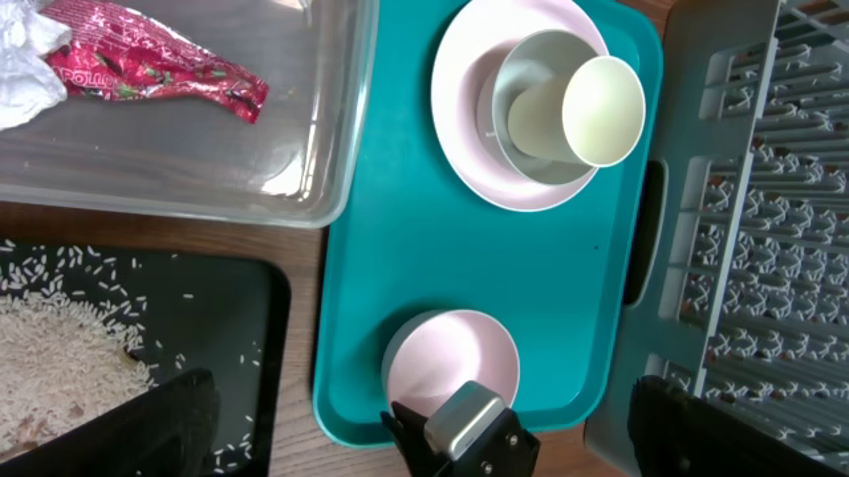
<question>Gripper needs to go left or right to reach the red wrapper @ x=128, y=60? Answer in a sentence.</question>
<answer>From the hand's current position, the red wrapper @ x=128, y=60 is to the left.</answer>
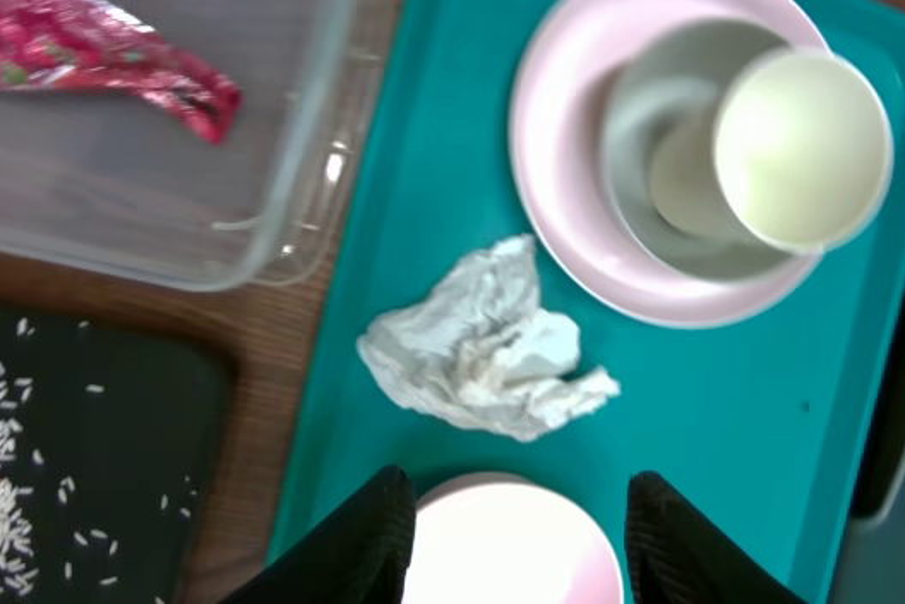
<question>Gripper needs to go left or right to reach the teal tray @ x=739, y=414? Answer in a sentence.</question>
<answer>From the hand's current position, the teal tray @ x=739, y=414 is to the right.</answer>
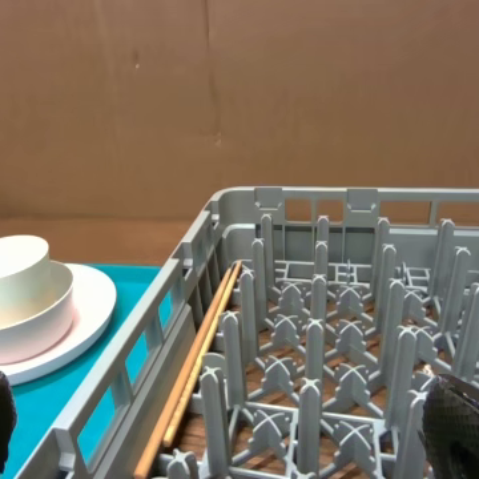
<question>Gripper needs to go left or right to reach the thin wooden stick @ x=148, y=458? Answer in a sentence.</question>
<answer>From the hand's current position, the thin wooden stick @ x=148, y=458 is to the left.</answer>
